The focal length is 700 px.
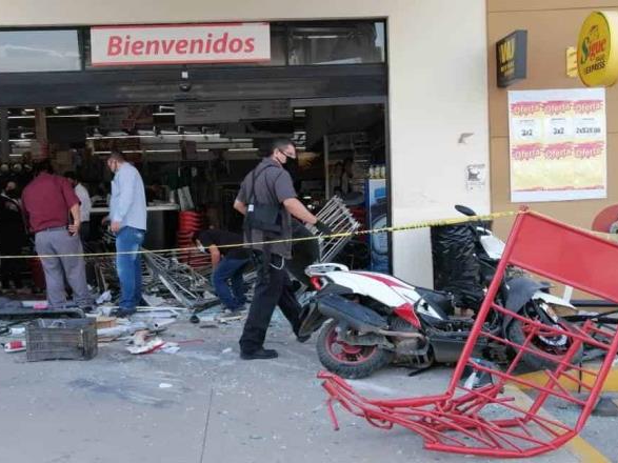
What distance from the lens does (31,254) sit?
10425mm

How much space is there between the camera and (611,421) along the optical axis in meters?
5.03

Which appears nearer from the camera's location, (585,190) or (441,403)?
(441,403)

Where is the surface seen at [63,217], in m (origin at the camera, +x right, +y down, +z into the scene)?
(-2.77, -0.16, 7.78)

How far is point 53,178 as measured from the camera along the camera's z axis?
7805 mm

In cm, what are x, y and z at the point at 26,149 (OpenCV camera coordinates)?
(-531, -154, 1296)

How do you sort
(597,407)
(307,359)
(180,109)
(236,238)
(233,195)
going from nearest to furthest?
(597,407)
(307,359)
(236,238)
(180,109)
(233,195)

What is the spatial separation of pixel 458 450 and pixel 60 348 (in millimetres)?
3630

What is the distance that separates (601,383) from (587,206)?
4.65m

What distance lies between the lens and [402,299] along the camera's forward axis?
5428mm

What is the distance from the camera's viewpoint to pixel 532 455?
12.9 ft

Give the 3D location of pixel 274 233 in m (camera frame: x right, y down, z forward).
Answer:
(-0.29, 0.01, 5.88)

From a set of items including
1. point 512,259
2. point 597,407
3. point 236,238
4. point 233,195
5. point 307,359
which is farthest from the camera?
point 233,195

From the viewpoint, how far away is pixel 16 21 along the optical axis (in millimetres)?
7717

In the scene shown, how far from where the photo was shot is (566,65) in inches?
311

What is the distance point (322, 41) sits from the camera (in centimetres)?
819

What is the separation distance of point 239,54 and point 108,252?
3.78 meters

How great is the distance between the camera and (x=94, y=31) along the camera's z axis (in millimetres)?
7771

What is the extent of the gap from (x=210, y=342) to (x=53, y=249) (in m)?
2.36

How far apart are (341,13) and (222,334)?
3828 millimetres

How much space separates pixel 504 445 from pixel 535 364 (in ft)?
5.41

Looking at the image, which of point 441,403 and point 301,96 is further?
point 301,96
